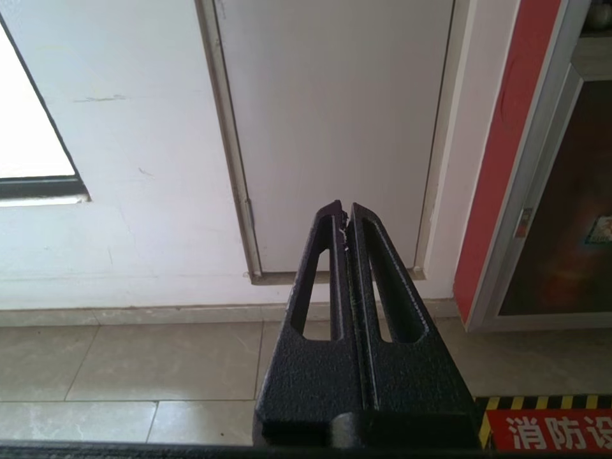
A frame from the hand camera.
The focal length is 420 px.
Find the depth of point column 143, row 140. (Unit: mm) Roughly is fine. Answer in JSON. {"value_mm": 1017}
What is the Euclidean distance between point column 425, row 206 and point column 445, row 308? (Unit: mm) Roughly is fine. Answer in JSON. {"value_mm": 417}
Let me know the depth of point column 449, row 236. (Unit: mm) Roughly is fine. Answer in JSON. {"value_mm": 1191}
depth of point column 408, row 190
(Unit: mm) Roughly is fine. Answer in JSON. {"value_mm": 1135}
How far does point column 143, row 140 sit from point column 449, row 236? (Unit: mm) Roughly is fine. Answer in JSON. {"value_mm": 867}
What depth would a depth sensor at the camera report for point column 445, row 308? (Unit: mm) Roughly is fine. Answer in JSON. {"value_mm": 1380}
